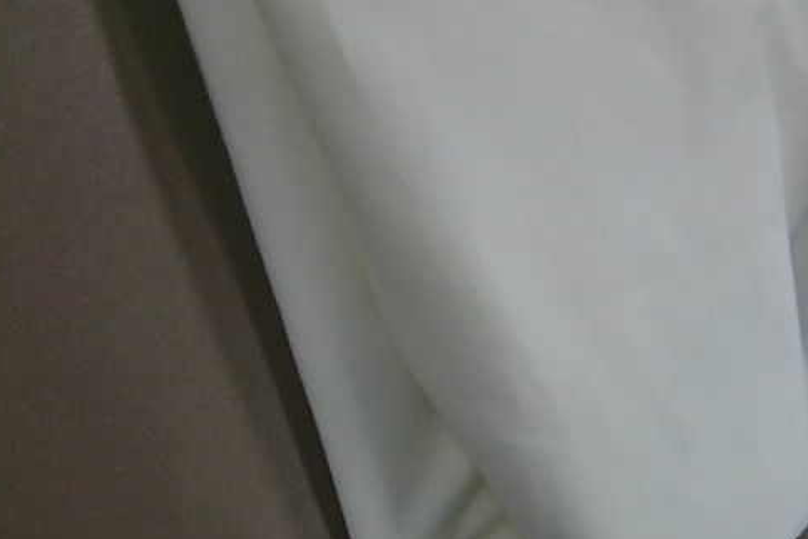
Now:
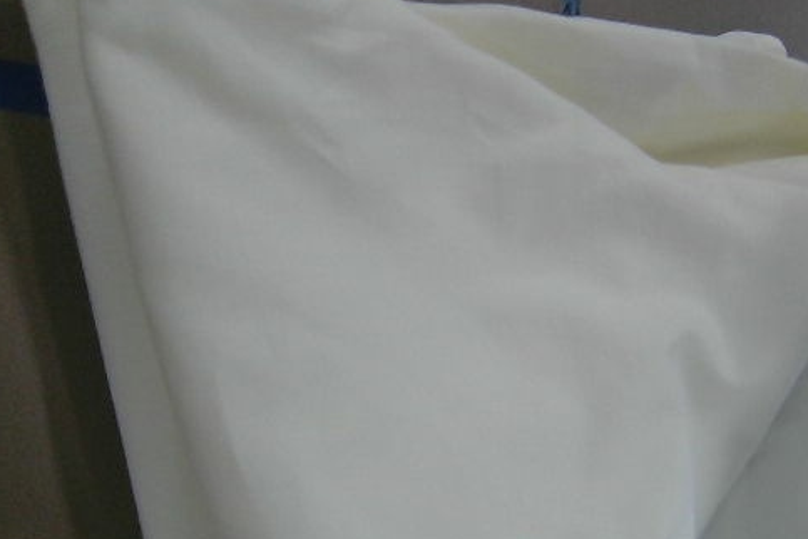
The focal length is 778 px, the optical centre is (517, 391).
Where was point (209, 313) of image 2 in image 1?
out of view
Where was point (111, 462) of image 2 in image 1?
[206, 112]
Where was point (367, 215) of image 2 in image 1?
out of view
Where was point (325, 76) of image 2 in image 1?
out of view
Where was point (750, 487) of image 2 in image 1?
out of view
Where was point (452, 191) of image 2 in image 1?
out of view
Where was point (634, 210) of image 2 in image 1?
out of view
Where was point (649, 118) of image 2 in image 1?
out of view
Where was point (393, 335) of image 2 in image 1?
out of view
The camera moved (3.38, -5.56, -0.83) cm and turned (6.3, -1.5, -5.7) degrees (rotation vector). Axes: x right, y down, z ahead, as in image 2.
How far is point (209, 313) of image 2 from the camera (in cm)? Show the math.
In image 1: out of view, so can't triangulate
Depth ~ 15.7 cm
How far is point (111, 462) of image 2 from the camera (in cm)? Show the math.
In image 1: (206, 112)
Lens distortion: small
With the camera's turn undone = (206, 112) rotated by (-6.3, 1.5, 5.7) degrees = (263, 180)
Disparity in y = 180 - 462 = -282 px
Pixels from centre = 180 - 391 = -211 px
Depth = (focal length * move down - pixels from centre * move ahead) / disparity = (778 * (-5.56) - (-211) * (-0.83)) / (-282) = (-4325.68 - 175.13) / (-282) = -4500.81 / (-282) = 16.0 cm
